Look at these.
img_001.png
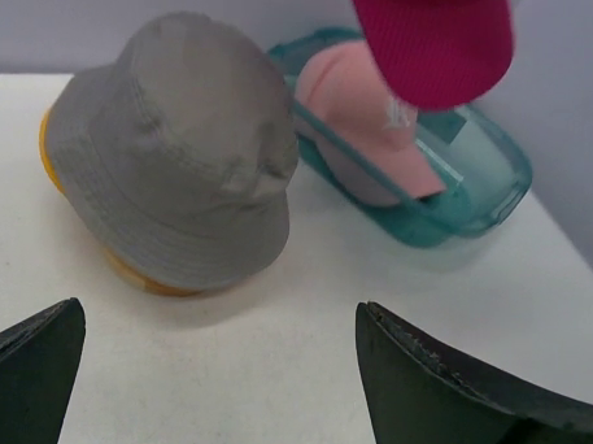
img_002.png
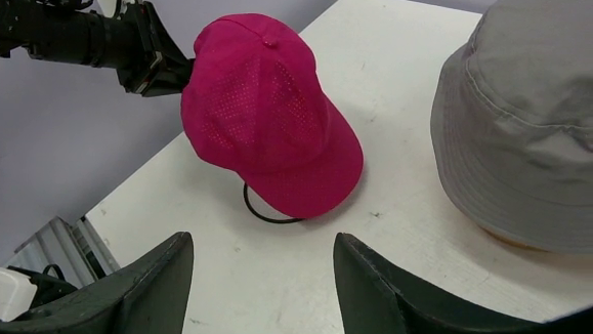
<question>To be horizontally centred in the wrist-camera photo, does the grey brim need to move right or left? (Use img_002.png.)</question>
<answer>Left</answer>
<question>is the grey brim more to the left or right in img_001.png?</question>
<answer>Left</answer>
